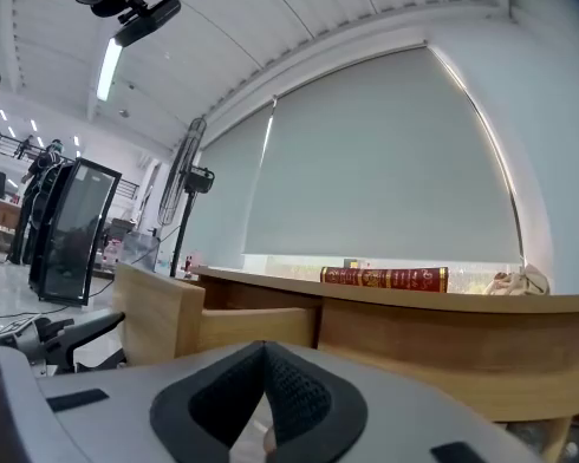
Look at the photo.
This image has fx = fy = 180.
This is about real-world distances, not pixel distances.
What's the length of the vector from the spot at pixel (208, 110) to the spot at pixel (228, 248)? 2.50 m.
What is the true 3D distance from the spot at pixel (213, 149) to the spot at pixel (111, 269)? 2.69 m.
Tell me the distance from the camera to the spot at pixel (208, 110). 2.51 m.
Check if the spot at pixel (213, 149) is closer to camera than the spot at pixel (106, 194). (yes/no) No.
